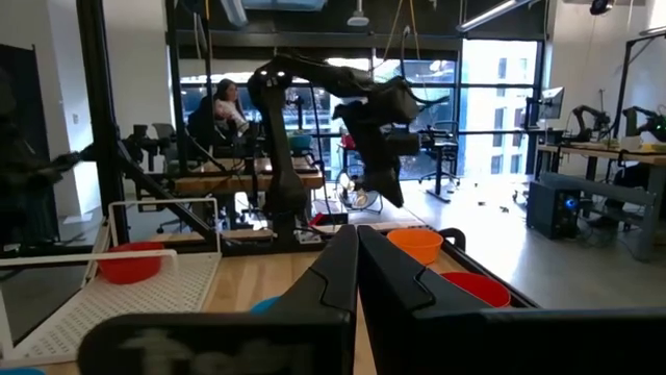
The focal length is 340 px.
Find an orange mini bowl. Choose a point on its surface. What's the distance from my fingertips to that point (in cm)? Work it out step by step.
Where the fingertips would meet: at (364, 243), depth ≈ 10.9 cm
Orange mini bowl: at (419, 241), depth ≈ 77.2 cm
Forward = object depth − fingertip depth = 77.2 − 10.9 = 66.3 cm
Right of the fingertips ≈ 19.1 cm
Down from the fingertips ≈ 10.8 cm
Straight-line distance = √(forward² + right² + down²) = √(66.3² + 19.1² + 10.8²) = 69.8 cm
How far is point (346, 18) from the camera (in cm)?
484.1
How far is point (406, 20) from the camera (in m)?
4.901
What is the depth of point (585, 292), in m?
2.299
